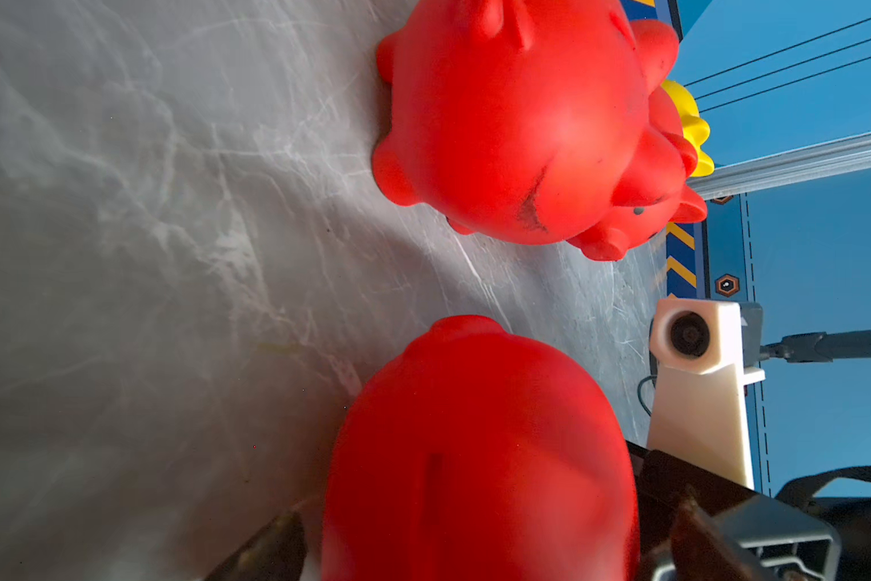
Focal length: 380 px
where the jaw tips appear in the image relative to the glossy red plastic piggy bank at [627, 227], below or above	below
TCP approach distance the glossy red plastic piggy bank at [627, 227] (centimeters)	18.5
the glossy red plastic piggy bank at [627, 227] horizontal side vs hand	right
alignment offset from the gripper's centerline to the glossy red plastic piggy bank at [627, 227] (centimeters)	8.9 right and 2.2 up
